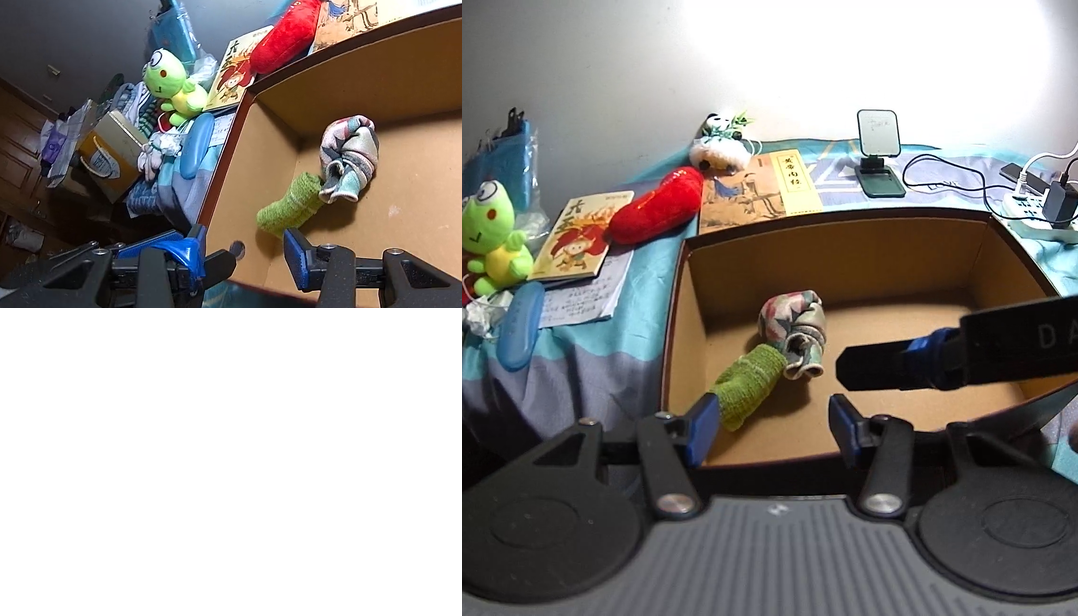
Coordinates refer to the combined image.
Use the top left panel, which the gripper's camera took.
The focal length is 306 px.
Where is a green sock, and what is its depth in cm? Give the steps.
Position in the image: (292, 204)
Edges: (266, 231), (322, 180)
Size in the image = √((322 − 266)² + (231 − 180)²) = 76 px
Physical size ≈ 7.5 cm
Distance = focal length × physical size / size in the image = 306 × 7.5 / 76 = 30.2 cm
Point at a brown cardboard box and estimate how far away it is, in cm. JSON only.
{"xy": [232, 145], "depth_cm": 31.4}
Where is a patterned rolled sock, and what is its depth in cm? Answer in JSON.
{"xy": [349, 153], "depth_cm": 27.7}
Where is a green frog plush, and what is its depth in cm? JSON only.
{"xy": [173, 84], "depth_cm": 66.2}
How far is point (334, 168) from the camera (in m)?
0.28
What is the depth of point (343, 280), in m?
0.07
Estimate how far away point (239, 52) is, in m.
0.66
